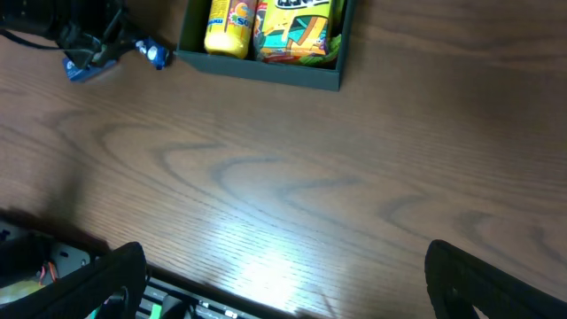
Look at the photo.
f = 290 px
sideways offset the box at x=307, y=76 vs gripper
Right by 1.2 in.
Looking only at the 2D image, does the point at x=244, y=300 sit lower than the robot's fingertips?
Yes.
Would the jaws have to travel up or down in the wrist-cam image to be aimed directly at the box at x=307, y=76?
Up.
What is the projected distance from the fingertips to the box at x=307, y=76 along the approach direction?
11.2 in.
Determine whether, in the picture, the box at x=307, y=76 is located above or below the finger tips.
Above.
